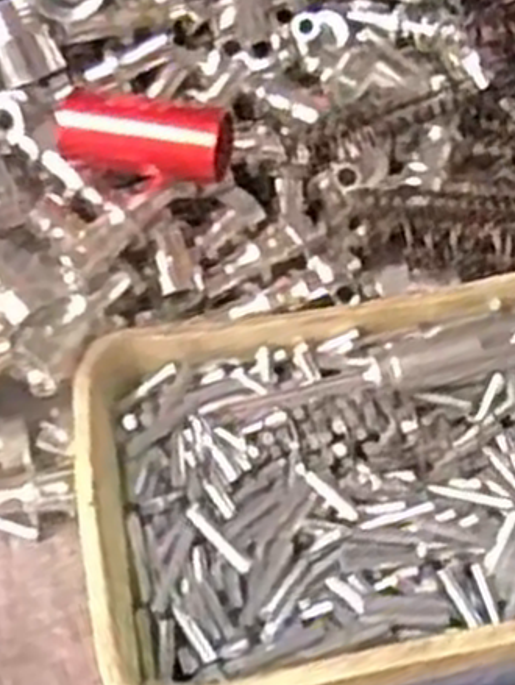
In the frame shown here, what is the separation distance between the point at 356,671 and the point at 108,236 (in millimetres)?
175

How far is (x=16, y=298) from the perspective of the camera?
43.0 cm

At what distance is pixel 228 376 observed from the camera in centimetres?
43.3

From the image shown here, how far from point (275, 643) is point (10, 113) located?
22.1 cm

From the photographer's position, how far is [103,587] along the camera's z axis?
14.70 inches

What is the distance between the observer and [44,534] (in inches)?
16.80

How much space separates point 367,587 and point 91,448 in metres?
0.103

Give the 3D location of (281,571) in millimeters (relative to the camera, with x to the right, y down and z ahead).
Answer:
(9, 75, 399)

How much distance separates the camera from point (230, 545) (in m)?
0.397

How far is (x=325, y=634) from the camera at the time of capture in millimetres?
384

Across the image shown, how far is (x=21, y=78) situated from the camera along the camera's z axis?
0.455m

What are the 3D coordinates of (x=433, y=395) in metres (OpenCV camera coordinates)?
(0.065, 0.019, 0.429)

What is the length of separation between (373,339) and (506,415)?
0.056 meters

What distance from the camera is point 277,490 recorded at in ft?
1.354

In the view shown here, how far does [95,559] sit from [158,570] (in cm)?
2.3

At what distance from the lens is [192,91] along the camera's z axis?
0.460 metres

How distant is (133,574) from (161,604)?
0.52 inches

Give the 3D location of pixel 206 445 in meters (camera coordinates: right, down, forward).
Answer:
(-0.017, 0.035, 0.416)
